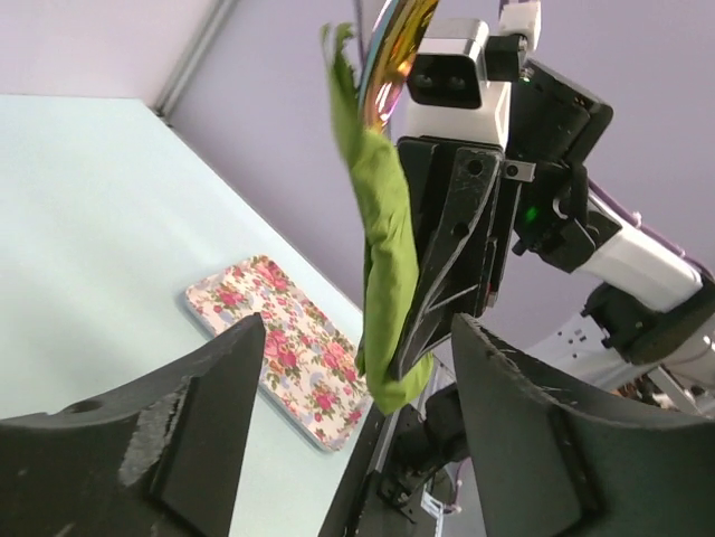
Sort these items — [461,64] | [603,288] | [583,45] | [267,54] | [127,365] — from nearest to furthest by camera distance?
[461,64] → [127,365] → [603,288] → [583,45] → [267,54]

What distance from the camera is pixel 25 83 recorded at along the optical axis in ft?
2.04

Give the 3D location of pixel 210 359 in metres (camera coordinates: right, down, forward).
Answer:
(-0.035, 0.020, 0.101)

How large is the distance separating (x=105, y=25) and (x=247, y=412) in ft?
2.48

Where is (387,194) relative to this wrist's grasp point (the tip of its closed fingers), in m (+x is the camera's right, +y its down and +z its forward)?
(0.011, -0.045, 0.007)

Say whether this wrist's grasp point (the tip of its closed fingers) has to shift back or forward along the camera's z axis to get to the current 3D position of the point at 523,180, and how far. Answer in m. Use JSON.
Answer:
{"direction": "forward", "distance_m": 0.083}

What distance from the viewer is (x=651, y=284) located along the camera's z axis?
425mm

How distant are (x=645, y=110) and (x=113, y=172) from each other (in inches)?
33.16

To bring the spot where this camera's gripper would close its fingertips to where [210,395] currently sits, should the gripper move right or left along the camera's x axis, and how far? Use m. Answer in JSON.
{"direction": "left", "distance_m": 0.031}

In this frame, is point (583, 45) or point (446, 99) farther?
point (583, 45)

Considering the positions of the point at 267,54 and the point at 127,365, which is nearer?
the point at 127,365

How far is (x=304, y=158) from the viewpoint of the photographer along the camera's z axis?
2.860ft

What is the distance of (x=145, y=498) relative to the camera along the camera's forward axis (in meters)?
0.07

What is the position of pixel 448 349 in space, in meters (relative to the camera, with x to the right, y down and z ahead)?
(0.188, 0.167, 0.940)

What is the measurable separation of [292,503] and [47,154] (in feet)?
1.81

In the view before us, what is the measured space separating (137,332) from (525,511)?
50.4cm

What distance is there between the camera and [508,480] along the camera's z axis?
0.299 feet

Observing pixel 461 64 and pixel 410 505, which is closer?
pixel 461 64

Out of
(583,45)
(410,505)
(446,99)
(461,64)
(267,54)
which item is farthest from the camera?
(267,54)

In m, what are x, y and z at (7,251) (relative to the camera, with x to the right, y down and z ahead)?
(-0.374, -0.022, 0.457)

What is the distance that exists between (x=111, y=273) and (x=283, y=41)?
53.6 centimetres

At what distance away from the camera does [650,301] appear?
1.462 ft

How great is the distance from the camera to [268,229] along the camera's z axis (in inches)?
33.09

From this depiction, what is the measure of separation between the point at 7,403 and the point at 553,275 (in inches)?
32.07

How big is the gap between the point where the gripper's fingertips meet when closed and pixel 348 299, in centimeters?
72.9

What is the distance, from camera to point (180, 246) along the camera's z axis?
2.105ft

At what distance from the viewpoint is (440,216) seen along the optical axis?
0.774 feet
